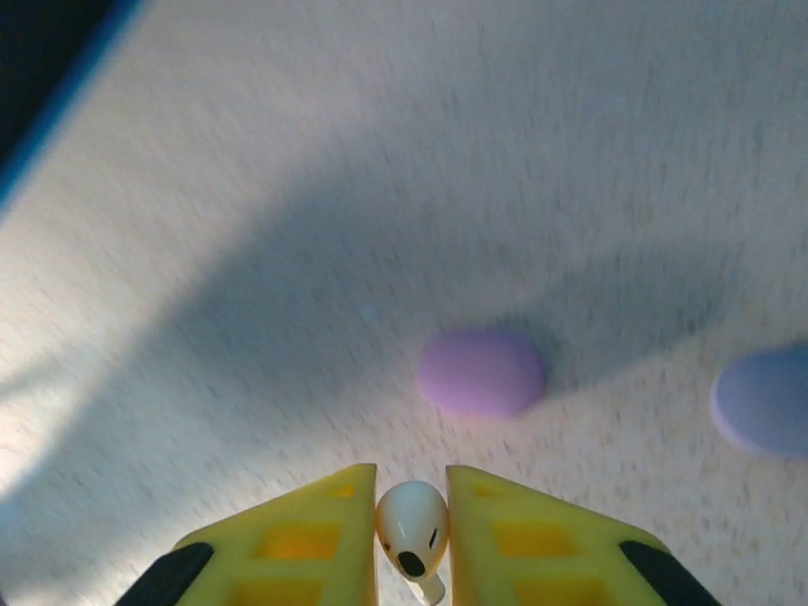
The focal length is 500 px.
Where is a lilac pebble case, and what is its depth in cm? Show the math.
Position in the image: (480, 374)
Edge pixels: (417, 371), (546, 371)
Size in the image = 546 - 417 = 129 px
Actual size ≈ 5.9 cm
Depth = focal length · actual size / size in the image = 500 · 5.9 / 129 = 22.9 cm
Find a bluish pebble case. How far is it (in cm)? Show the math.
Position in the image: (764, 398)
Edge pixels: (758, 351), (758, 451)
Size in the image = 451 - 351 = 100 px
Actual size ≈ 3.7 cm
Depth = focal length · actual size / size in the image = 500 · 3.7 / 100 = 18.5 cm
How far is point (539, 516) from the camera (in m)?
0.070
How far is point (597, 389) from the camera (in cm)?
22.7
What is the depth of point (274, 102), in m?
0.388
